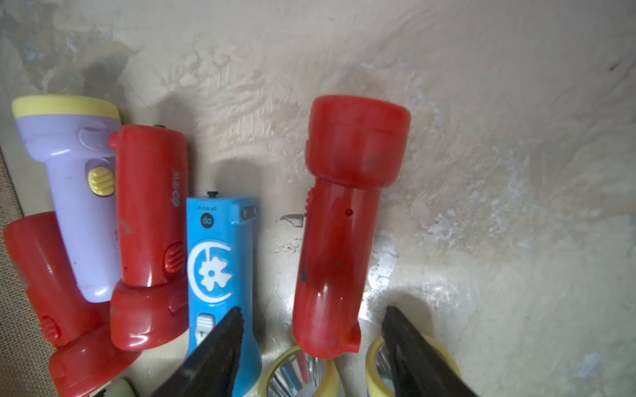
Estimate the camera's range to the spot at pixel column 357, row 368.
Around 0.149 meters

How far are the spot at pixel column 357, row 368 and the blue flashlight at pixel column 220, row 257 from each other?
Around 0.113 meters

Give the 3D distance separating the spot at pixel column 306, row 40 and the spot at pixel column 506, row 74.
Around 0.104 meters

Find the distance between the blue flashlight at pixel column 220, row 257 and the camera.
Around 0.123 meters

